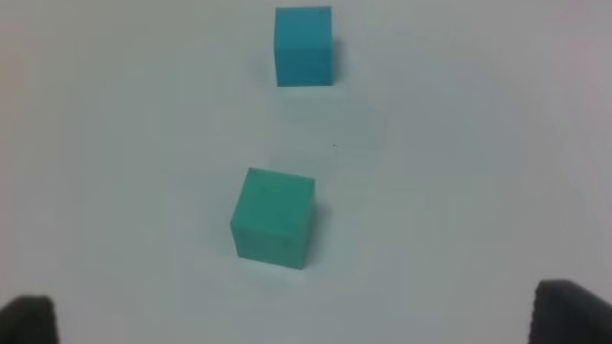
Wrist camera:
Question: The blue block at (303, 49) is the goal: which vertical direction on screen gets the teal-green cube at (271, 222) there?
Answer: up

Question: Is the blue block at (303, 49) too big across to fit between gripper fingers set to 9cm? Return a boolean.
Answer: false

